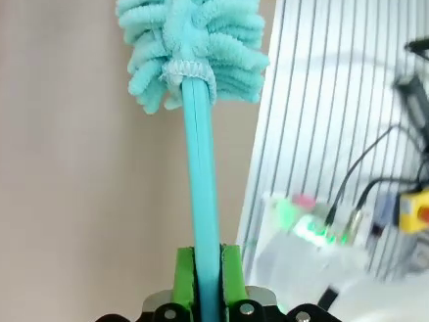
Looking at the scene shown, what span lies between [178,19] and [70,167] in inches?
11.22

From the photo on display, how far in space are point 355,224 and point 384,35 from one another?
37.9 centimetres

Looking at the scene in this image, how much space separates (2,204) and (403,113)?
0.714 m

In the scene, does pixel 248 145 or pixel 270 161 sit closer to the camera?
pixel 248 145

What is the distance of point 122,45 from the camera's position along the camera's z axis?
36.5cm

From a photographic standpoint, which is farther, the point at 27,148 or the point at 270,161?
the point at 270,161

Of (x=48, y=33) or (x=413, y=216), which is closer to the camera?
(x=48, y=33)

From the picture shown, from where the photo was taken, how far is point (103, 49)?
1.183 feet

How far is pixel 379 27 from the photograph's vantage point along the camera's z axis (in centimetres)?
62.6

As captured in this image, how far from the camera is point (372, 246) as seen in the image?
0.657 m

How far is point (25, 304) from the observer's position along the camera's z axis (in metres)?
0.361

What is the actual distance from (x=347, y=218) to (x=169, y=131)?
0.370 meters

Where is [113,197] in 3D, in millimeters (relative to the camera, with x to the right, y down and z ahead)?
(-112, 40, 381)

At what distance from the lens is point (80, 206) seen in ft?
1.217

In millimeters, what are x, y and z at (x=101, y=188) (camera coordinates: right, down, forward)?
(-124, 30, 376)

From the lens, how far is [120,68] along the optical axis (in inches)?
14.49

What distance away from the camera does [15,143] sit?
0.343 m

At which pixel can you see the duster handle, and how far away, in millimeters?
(203, 180), 124 millimeters
